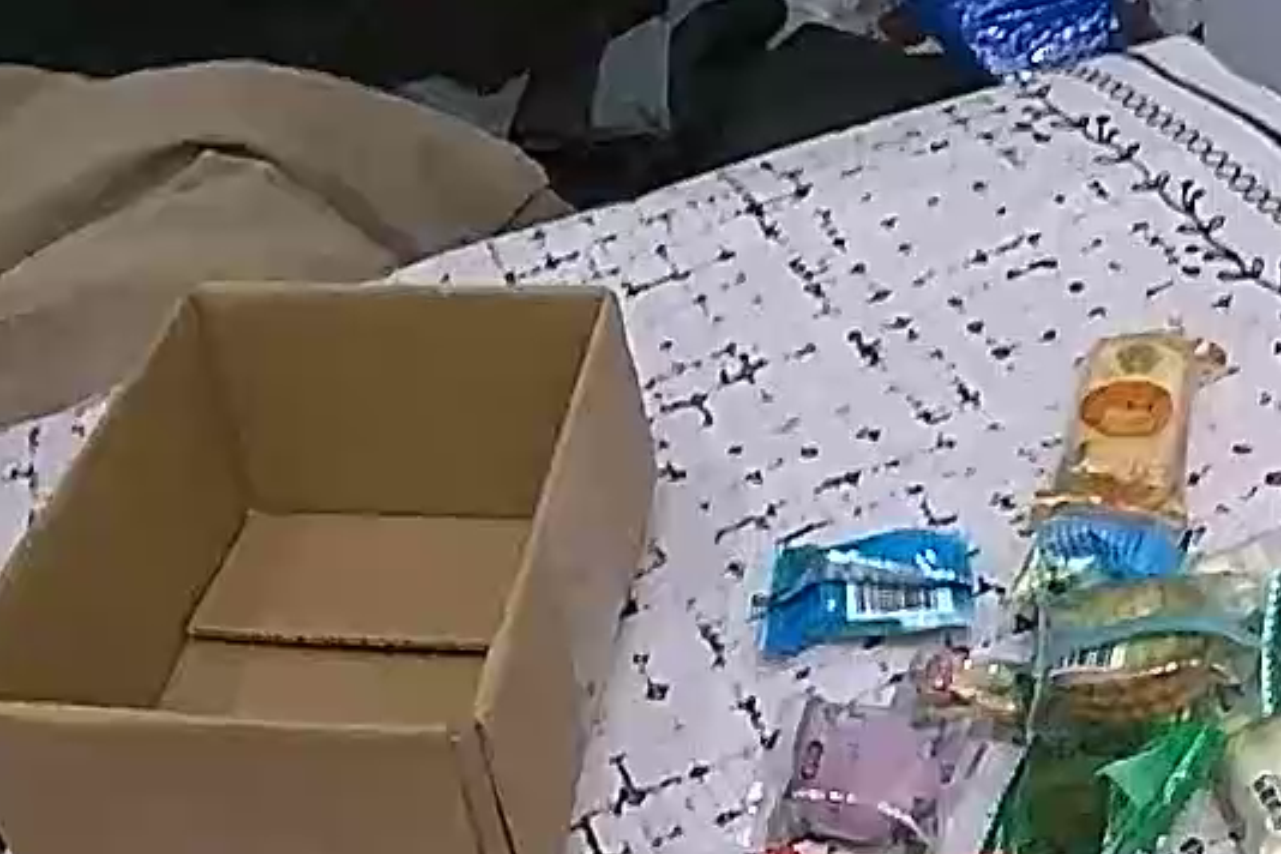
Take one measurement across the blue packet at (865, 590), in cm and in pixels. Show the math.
Actual size ≈ 6.8 cm
Opposite edges: (755, 600), (982, 581)
Apparent size = sqrt((982 - 755)^2 + (600 - 581)^2) = 228 px
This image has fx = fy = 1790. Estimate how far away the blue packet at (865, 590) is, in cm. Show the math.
Depth = focal length * actual size / apparent size = 1790 * 6.8 / 228 = 53.4 cm
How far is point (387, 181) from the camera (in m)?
1.09
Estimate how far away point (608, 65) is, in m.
1.61
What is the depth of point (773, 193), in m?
0.73
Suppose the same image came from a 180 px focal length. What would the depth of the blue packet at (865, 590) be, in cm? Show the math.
Depth = focal length * actual size / apparent size = 180 * 6.8 / 228 = 5.4 cm
